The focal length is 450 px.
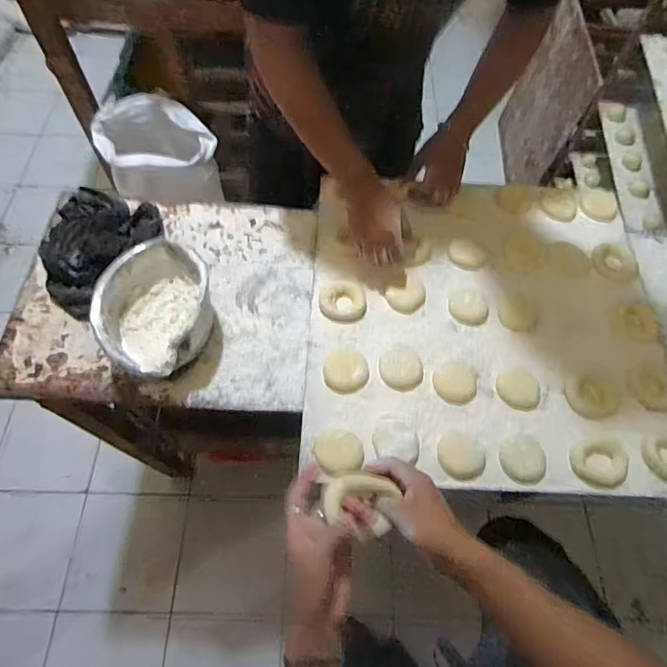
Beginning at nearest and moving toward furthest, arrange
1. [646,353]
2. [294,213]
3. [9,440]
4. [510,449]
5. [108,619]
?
1. [510,449]
2. [646,353]
3. [294,213]
4. [108,619]
5. [9,440]

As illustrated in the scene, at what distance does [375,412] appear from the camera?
2.155 ft

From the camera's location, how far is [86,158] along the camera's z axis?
6.270ft

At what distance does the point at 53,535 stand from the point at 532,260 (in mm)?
1420

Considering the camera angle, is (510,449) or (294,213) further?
(294,213)

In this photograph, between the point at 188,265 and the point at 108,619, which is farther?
the point at 108,619

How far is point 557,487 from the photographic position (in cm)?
62.7

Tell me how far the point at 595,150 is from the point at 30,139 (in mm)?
2131

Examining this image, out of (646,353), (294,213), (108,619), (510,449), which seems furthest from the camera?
(108,619)

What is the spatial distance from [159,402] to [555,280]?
2.204 ft

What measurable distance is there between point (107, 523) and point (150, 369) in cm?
92.9

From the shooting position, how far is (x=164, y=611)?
3.902ft

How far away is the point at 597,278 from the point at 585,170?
2.876 ft

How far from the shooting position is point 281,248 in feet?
2.635

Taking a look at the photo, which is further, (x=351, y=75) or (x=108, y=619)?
(x=108, y=619)

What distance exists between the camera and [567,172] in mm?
1545

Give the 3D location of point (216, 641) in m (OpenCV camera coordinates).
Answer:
(-0.306, 0.808, 1.187)

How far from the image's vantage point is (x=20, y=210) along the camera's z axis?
1920mm

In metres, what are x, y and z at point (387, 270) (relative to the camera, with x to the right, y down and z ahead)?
(0.091, -0.107, 0.767)

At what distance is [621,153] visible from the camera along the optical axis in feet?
4.121

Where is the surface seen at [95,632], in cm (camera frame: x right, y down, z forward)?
(-61.7, 77.7, 117.5)

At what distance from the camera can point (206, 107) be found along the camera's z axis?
1.477 meters
